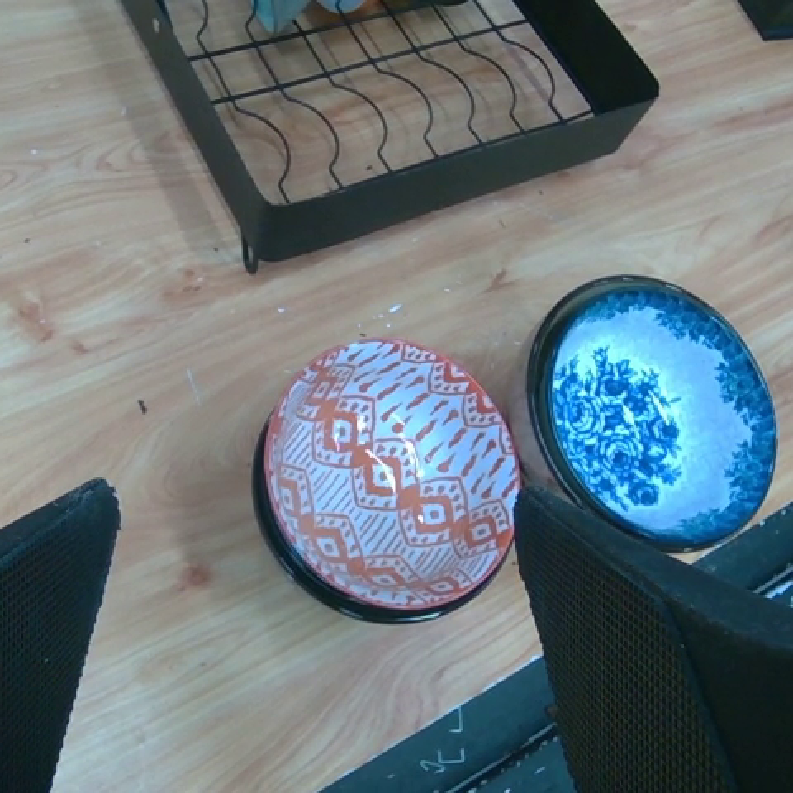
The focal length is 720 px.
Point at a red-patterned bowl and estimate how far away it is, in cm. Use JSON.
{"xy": [384, 455], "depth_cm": 35.3}
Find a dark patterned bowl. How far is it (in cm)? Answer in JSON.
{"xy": [646, 412], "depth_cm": 36.7}
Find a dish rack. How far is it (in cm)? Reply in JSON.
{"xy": [369, 116], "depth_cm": 49.2}
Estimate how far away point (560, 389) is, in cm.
35.5
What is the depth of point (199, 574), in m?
0.359
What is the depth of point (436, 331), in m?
0.436
